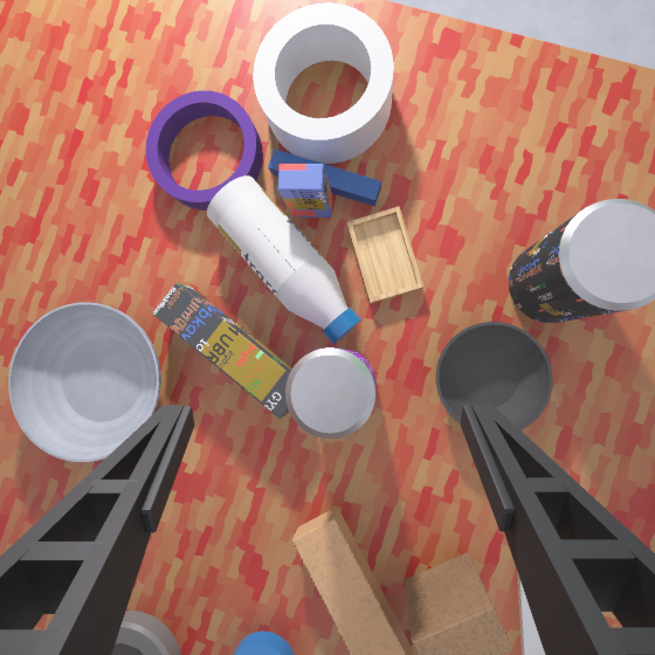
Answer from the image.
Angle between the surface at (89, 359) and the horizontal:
0 deg
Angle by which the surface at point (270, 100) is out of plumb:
90 deg
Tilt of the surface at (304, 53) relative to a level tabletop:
90 deg
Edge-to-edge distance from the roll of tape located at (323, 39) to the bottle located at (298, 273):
4.1 cm
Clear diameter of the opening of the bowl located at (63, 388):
12.7 cm
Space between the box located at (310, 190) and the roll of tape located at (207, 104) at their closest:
3.8 cm
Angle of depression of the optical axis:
83 deg
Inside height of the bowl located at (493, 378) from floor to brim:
2.3 cm
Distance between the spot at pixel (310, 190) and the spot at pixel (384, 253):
9.2 cm
